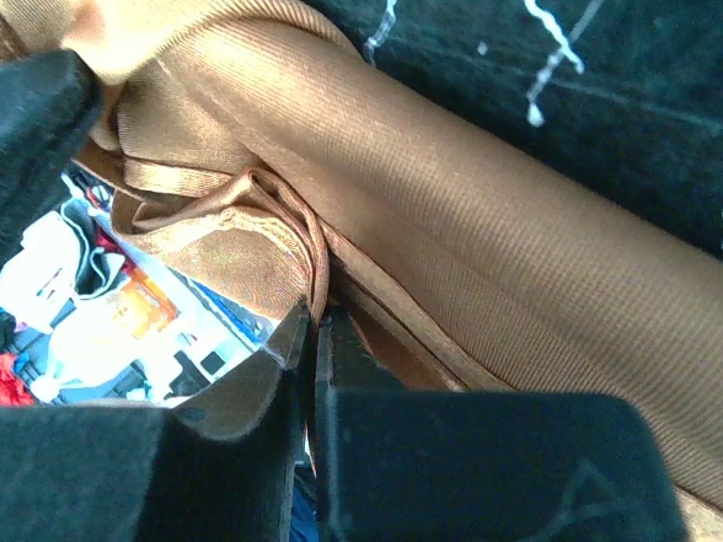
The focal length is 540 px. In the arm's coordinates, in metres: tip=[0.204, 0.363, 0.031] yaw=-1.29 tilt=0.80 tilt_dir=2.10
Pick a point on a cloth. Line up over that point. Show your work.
Cloth: pixel (278, 160)
Spot straight below the gripper: (346, 285)
Error right in the image ~ -0.010 m
Error up in the image ~ 0.056 m
Image right, in the arm's axes = (cos(yaw), sin(yaw)) = (cos(-1.29), sin(-1.29)) = (0.277, -0.961)
Image up, in the arm's axes = (-sin(yaw), cos(yaw)) = (0.961, 0.277)
Move = error right * image right + error up * image up = -0.010 * (0.277, -0.961) + 0.056 * (0.961, 0.277) = (0.051, 0.025) m
Goal = tip + move = (0.204, 0.363) + (0.051, 0.025) = (0.255, 0.388) m
Length of the move = sqrt(0.051**2 + 0.025**2) = 0.057 m
Already lined up (within 0.02 m)? 0.057 >= 0.02, so no
